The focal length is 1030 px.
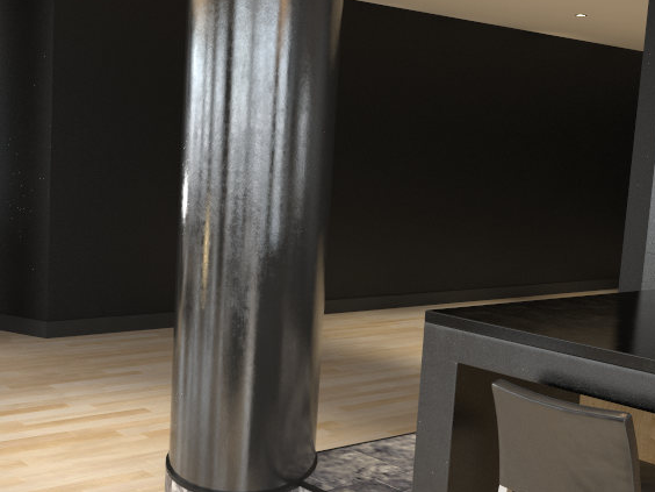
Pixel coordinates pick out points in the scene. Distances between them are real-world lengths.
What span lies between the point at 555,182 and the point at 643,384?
9106mm

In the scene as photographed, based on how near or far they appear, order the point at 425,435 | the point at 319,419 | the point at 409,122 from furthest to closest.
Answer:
the point at 409,122 > the point at 319,419 > the point at 425,435

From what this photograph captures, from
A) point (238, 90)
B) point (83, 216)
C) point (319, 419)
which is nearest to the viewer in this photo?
point (238, 90)

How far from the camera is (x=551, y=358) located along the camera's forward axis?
249 cm

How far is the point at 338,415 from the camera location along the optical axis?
571cm

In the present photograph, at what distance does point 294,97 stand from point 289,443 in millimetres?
1269

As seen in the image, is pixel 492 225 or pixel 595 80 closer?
pixel 492 225

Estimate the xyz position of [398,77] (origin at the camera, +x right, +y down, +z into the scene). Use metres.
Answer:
(0.64, -1.52, 9.43)

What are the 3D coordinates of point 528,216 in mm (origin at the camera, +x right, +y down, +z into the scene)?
(2120, -300, 10957)

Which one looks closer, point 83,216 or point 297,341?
point 297,341

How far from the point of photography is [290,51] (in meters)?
3.58

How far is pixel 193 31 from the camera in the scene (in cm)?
368

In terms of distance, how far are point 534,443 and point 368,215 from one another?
275 inches

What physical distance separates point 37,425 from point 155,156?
3.08m

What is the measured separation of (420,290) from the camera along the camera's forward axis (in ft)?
32.7

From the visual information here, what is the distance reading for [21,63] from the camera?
7252 millimetres

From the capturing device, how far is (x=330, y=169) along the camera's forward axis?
3917 mm

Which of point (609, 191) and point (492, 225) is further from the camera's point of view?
point (609, 191)

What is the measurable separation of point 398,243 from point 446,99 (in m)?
1.46

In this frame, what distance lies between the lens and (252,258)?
360cm

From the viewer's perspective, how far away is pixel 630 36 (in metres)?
10.7

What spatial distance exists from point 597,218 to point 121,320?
20.5ft

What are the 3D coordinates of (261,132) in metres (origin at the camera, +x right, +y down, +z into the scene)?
(-0.23, -0.39, 3.56)
